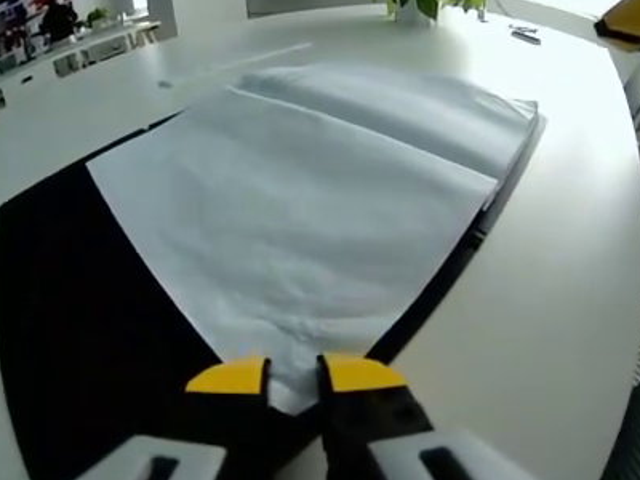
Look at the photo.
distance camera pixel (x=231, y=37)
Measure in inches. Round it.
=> 27 in from the camera.
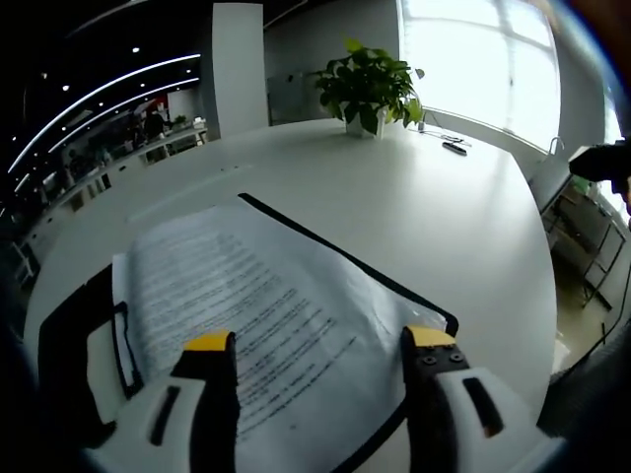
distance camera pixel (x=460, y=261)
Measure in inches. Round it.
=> 7 in from the camera.
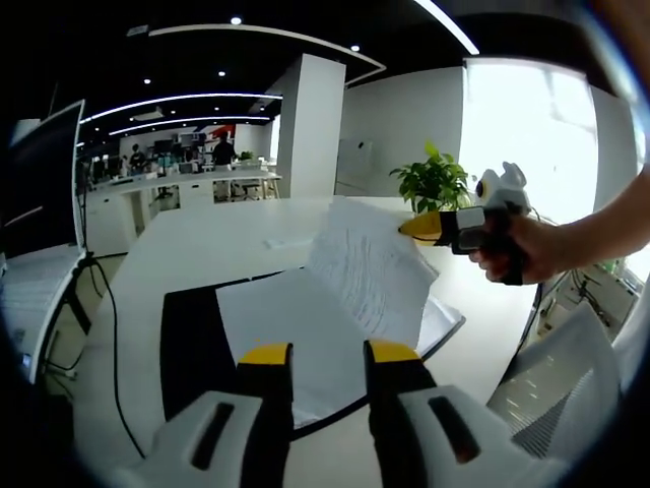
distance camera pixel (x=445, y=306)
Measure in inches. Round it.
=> 14 in from the camera.
